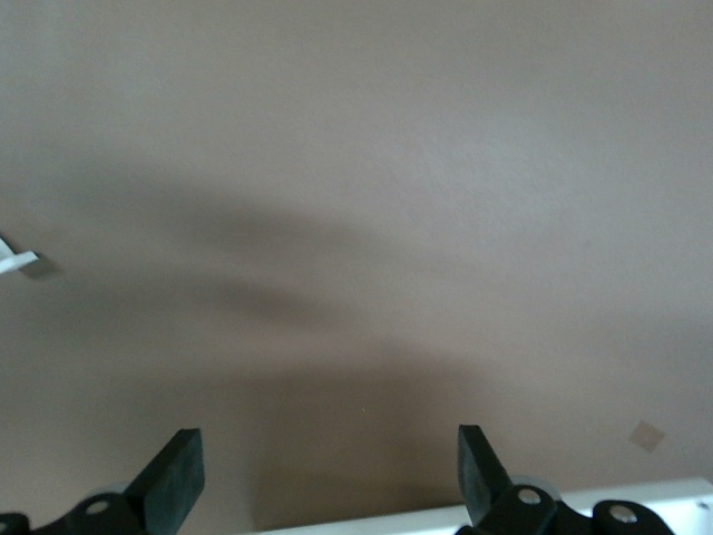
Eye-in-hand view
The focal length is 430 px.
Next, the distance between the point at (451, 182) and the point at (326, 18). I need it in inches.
6.3 inches.
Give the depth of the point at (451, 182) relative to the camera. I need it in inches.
14.0 inches.
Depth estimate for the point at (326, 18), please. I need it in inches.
13.0 inches.
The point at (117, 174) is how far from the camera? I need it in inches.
13.6 inches.
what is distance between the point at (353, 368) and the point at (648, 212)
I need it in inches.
11.3 inches.
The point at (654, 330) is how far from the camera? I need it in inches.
15.2 inches.
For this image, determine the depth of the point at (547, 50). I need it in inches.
13.4 inches.
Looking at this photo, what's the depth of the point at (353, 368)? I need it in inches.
15.1 inches.
